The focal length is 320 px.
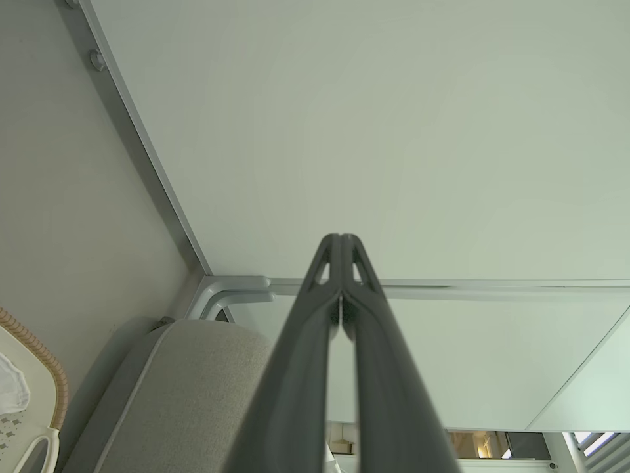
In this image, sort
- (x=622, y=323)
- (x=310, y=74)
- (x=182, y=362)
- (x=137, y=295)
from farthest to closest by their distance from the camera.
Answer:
(x=622, y=323) > (x=137, y=295) > (x=182, y=362) > (x=310, y=74)

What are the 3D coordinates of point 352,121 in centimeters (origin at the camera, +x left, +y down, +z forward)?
(-6.7, -20.6, 56.4)

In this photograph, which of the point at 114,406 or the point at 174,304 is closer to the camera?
the point at 114,406

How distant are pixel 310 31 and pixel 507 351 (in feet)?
3.33

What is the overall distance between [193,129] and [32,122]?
243mm

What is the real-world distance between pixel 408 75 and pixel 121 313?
2.362 feet

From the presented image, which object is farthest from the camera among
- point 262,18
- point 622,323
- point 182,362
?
point 622,323

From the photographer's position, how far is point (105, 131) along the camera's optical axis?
2.089 feet

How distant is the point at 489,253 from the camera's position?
732 mm

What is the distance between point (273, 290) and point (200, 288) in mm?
199

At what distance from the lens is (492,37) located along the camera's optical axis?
17.52 inches

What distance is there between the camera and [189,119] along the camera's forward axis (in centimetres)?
60.6

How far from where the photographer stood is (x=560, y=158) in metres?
0.55

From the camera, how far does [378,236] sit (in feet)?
2.43

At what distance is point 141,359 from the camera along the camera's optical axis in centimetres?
60.9

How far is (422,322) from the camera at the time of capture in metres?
0.92

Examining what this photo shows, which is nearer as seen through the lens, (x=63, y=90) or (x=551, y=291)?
(x=63, y=90)

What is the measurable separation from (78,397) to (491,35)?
90.8 centimetres

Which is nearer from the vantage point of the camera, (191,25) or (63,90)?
(191,25)

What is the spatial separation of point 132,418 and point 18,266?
11.42 inches

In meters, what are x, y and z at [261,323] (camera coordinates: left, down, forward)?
(0.172, 0.282, 1.062)

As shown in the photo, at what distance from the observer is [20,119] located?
1.550 feet

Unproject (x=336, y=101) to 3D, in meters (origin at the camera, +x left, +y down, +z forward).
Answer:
(-0.039, -0.233, 0.544)
